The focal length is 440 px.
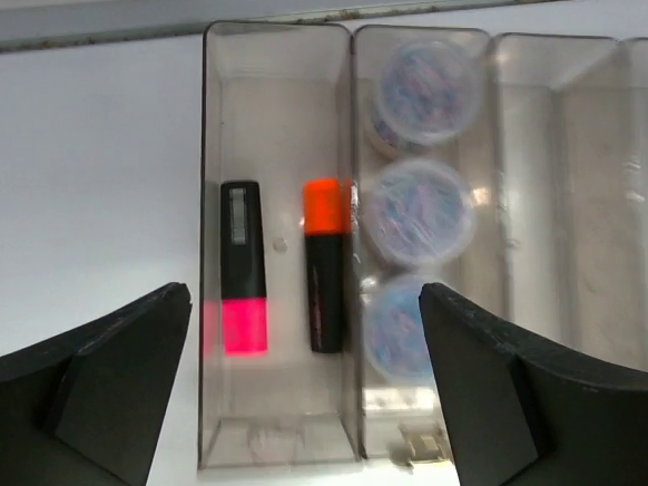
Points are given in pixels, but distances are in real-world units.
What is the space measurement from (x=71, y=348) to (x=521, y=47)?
0.288 metres

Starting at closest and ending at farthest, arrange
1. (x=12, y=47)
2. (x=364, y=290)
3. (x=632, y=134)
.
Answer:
(x=364, y=290)
(x=12, y=47)
(x=632, y=134)

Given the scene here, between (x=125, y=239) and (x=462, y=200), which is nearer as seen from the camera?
(x=462, y=200)

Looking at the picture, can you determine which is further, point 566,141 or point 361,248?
point 566,141

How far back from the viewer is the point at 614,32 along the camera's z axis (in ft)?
1.029

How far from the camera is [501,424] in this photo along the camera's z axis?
8.6 centimetres

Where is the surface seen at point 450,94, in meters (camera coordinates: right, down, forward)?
(0.071, -0.083, 0.243)

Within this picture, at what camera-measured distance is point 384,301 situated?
0.227 metres

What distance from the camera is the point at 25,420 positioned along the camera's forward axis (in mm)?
69

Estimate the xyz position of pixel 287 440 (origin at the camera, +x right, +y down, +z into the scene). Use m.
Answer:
(-0.019, 0.105, 0.230)

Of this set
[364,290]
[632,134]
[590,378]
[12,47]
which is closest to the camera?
[590,378]

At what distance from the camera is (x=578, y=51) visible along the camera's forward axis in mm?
270

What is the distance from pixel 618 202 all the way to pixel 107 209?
1.110 ft

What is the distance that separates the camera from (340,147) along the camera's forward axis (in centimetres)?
26.9

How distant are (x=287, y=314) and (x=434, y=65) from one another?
16.8 cm

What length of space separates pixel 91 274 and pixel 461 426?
0.234 m

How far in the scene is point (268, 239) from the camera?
273mm

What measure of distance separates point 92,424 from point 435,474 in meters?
0.243

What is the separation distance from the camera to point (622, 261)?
0.296 meters

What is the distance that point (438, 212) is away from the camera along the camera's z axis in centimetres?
23.5

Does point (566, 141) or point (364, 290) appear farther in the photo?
point (566, 141)

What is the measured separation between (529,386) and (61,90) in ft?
0.999

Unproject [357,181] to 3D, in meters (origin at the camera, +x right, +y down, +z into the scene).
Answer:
(0.018, -0.033, 0.234)
